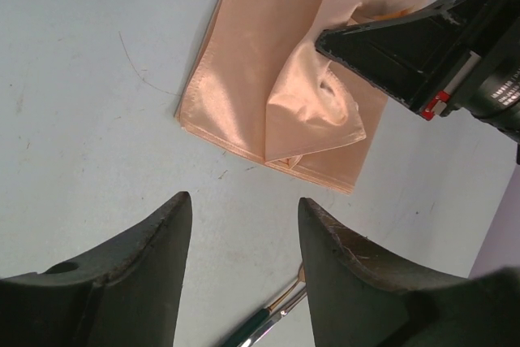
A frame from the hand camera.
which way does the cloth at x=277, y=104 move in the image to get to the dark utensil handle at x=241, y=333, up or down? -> down
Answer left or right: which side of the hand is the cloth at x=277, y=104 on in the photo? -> right
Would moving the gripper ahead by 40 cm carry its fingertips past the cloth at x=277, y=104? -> Yes
